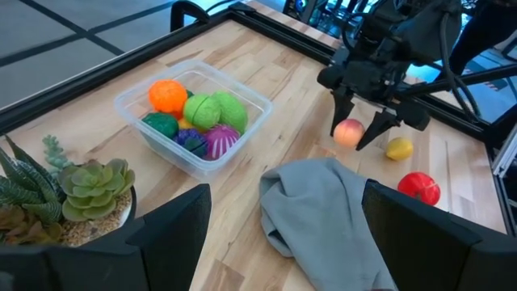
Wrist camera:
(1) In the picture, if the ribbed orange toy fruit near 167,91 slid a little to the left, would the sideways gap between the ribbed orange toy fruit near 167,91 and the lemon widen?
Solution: Yes.
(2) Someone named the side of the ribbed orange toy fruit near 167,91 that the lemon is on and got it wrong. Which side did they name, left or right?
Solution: Left.
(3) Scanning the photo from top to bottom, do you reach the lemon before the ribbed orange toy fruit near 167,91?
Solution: No.
